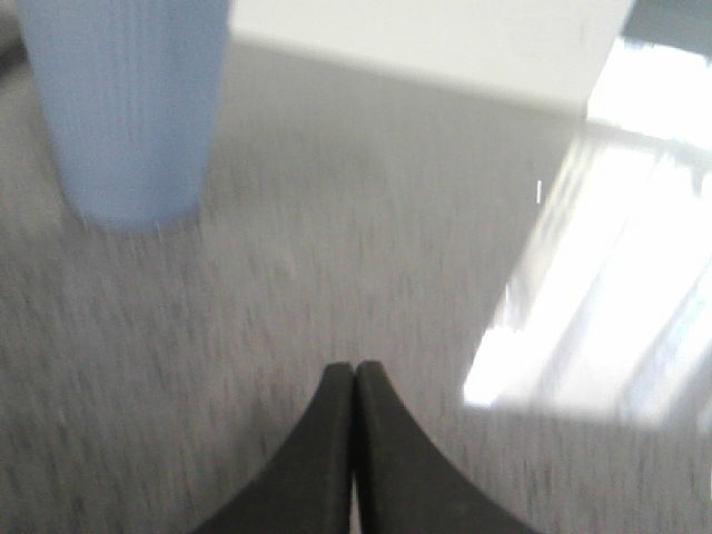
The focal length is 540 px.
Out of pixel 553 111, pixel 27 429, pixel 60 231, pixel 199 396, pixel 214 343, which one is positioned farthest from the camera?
pixel 553 111

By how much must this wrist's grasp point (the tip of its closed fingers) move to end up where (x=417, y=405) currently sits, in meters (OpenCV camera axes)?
(0.020, 0.022, 0.077)

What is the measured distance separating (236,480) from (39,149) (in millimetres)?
210

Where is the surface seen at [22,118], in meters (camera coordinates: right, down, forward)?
(-0.184, -0.074, 0.299)

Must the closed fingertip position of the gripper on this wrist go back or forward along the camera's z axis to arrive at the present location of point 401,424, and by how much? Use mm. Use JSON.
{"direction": "back", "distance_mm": 30}

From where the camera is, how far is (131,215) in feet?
0.759

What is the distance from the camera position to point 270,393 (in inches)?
7.19

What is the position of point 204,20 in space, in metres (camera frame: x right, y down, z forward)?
(-0.054, -0.081, 0.190)

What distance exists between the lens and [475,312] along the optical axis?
250mm

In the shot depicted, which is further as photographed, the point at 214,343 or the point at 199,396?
the point at 214,343

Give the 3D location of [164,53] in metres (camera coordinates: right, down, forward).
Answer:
(-0.067, -0.069, 0.187)

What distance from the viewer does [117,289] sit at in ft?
0.673

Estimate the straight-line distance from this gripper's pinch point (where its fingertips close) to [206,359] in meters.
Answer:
0.089

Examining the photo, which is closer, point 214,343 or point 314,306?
point 214,343

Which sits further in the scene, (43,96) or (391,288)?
(391,288)

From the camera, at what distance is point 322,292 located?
0.235 metres

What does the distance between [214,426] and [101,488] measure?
0.034m

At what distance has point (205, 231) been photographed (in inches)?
9.84

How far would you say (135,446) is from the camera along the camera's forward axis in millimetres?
155

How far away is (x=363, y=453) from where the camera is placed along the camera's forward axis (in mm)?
89

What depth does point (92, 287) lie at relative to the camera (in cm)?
20.2

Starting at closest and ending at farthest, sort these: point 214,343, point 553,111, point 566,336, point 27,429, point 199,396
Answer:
point 27,429 → point 199,396 → point 214,343 → point 566,336 → point 553,111

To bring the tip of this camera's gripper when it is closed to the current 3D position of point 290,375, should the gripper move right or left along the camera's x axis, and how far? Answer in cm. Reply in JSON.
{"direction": "left", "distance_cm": 2.5}

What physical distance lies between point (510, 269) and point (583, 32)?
0.381 metres

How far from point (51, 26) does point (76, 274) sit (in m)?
0.087

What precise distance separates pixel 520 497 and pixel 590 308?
133 mm

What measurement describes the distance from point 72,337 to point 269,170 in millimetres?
164
